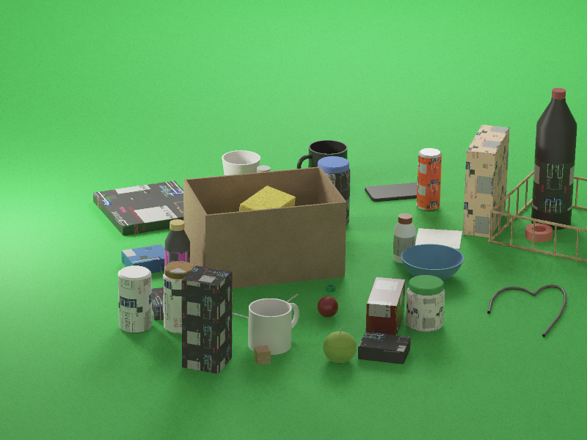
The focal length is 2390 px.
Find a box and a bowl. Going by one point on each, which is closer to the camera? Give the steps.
Box: pixel (206, 319), depth ≈ 455.9 cm
Bowl: pixel (432, 260), depth ≈ 505.8 cm
Compare the depths: 455.9 < 505.8
Answer: box
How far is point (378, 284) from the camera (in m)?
4.805
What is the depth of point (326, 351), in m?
4.627
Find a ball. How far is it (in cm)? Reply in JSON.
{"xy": [327, 306], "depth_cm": 480.8}
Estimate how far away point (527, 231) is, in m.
5.199
